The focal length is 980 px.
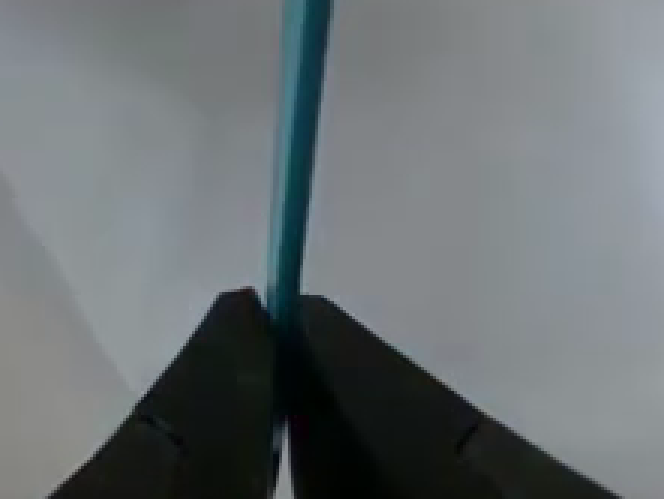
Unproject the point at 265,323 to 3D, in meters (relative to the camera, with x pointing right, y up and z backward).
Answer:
(-0.007, -0.007, -0.097)

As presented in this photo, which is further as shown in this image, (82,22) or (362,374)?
(82,22)

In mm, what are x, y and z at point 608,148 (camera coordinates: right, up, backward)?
(37, 14, -140)

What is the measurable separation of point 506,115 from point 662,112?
0.066ft

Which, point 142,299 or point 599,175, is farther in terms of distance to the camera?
point 142,299

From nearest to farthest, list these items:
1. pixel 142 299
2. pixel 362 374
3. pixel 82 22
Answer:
pixel 362 374 → pixel 82 22 → pixel 142 299

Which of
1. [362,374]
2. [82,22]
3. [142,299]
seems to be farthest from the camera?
[142,299]

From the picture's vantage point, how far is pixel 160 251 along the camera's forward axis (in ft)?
0.512

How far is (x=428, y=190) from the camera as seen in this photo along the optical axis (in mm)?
146

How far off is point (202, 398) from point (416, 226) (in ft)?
0.252

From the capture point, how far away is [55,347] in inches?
6.75

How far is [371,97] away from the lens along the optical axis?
5.49 inches

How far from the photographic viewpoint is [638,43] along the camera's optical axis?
131mm

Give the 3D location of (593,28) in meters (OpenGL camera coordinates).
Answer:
(0.034, 0.029, -0.131)

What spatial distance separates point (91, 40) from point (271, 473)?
90 mm

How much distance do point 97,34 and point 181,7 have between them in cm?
1.4

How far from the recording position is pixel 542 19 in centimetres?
13.1

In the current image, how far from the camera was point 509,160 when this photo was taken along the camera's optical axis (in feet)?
0.467

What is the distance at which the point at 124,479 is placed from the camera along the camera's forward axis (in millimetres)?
64

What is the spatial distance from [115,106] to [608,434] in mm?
92

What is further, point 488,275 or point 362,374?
point 488,275

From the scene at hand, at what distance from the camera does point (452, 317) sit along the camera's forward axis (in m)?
0.154
